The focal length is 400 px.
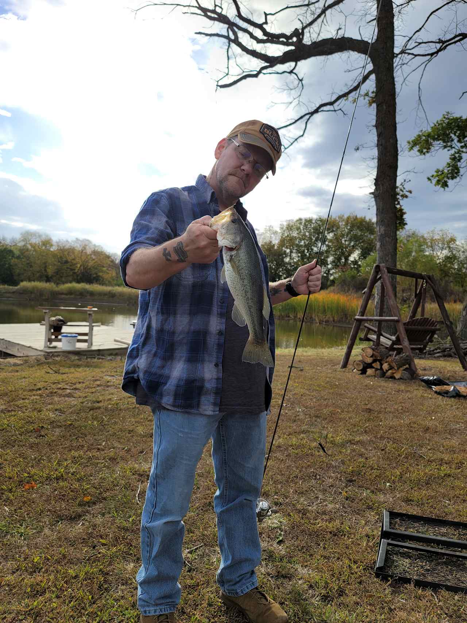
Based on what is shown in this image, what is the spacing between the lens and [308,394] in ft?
20.5

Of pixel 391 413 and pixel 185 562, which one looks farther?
pixel 391 413

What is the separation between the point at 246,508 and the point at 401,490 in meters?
1.99

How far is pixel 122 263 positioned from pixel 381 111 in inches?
402

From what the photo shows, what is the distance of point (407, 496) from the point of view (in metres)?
3.22

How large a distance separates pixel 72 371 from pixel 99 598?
18.6 feet

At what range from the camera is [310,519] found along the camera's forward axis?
9.44 feet

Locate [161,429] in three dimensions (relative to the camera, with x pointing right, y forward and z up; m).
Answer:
(-0.31, 1.72, -0.51)

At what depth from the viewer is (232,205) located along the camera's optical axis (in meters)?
1.95

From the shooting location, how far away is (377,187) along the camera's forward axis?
387 inches

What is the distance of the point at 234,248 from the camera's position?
1.49m

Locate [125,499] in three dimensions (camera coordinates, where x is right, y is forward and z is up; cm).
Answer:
(-81, 301, -141)

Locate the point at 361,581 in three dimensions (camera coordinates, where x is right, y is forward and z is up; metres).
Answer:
(0.73, 2.29, -1.54)

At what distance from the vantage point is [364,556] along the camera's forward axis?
2484 millimetres

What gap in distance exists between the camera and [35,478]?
128 inches

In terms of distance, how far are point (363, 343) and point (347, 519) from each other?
11866 mm

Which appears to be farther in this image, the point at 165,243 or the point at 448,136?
the point at 448,136

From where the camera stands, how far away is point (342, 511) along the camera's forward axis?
2996 mm

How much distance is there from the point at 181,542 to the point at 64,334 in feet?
26.9

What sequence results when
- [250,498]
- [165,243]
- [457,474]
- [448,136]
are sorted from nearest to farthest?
[165,243] < [250,498] < [457,474] < [448,136]

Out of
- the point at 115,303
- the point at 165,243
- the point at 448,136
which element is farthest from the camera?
the point at 115,303

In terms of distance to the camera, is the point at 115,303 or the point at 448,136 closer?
the point at 448,136

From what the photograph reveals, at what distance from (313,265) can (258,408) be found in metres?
0.85
